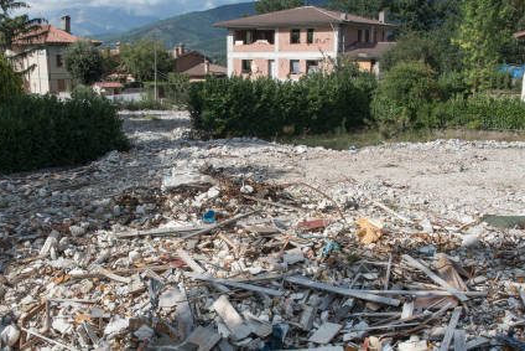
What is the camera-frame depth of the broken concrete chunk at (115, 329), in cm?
486.7
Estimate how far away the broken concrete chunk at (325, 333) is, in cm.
474.2
